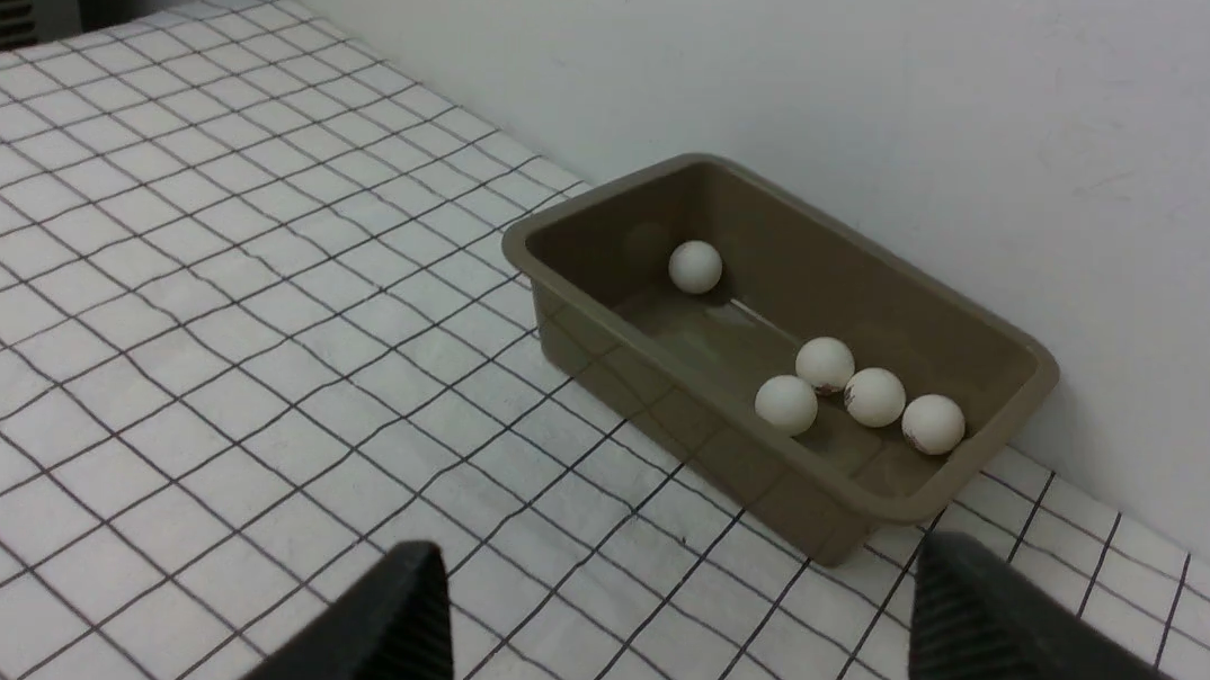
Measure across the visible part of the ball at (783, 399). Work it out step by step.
Physical size ≈ 4.0 cm
Edge pixels: (762, 386), (814, 419)
Size in the image = √((814 - 762)² + (419 - 386)²) = 62 px
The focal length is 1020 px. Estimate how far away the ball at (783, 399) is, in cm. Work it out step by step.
Distance = focal length · physical size / size in the image = 1020 · 4.0 / 62 = 65.8 cm
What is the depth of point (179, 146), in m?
0.758
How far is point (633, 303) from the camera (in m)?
0.742
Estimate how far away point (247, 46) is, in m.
0.893
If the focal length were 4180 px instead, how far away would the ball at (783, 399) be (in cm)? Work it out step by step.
Distance = focal length · physical size / size in the image = 4180 · 4.0 / 62 = 269.7 cm
